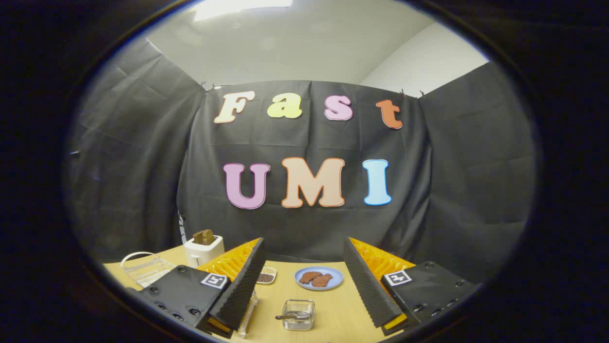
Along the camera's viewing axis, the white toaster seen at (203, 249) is 445 millimeters out.
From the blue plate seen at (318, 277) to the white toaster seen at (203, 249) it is 495 millimeters.
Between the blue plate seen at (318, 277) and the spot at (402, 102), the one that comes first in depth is the blue plate seen at (318, 277).
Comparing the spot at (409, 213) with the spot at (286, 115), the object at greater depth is the spot at (286, 115).
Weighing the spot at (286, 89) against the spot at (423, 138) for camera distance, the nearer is the spot at (423, 138).
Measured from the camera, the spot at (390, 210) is 833 millimeters away.
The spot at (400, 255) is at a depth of 750 millimeters.
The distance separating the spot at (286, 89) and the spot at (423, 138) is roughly 1088 millimeters.
